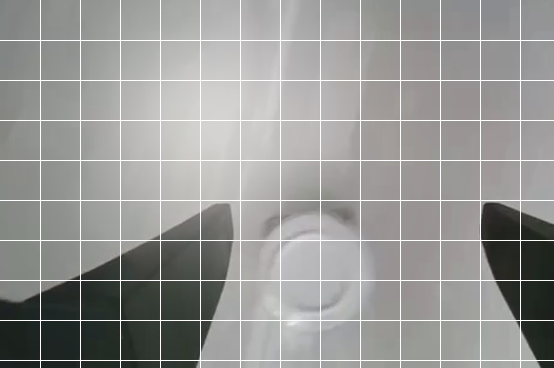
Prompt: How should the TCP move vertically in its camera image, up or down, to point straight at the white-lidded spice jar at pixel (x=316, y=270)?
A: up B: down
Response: B

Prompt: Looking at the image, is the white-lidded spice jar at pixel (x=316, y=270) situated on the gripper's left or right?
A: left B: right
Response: A

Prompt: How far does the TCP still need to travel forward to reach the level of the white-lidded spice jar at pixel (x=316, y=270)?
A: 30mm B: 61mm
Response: A

